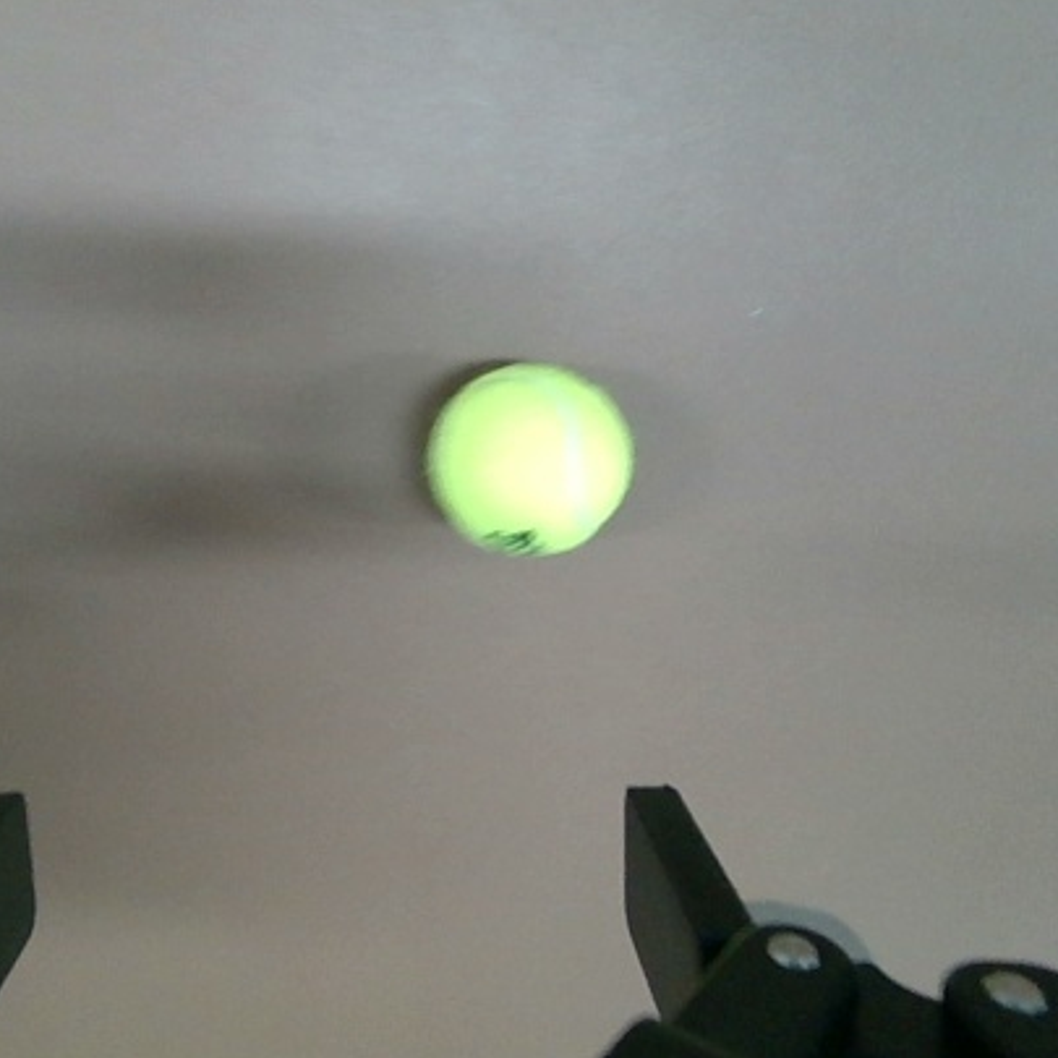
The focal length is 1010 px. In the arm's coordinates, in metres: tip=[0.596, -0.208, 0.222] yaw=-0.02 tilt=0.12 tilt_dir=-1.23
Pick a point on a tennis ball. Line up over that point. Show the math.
Tennis ball: at (531, 442)
Going straight down, the gripper lands at: (335, 464)
Error right in the picture: about 0.065 m
Error up in the picture: about 0.018 m
Picture right, in the arm's axes = (cos(yaw), sin(yaw)) = (cos(-0.02), sin(-0.02)) = (1.000, -0.020)
Picture up, in the arm's axes = (-sin(yaw), cos(yaw)) = (0.020, 1.000)
Move = error right * picture right + error up * picture up = 0.065 * (1.000, -0.020) + 0.018 * (0.020, 1.000) = (0.065, 0.017) m
New position = tip + move = (0.596, -0.208) + (0.065, 0.017) = (0.661, -0.191) m
Length of the move = sqrt(0.065^2 + 0.017^2) = 0.067 m
Already lined up (within 0.02 m)? 0.067 >= 0.02, so no
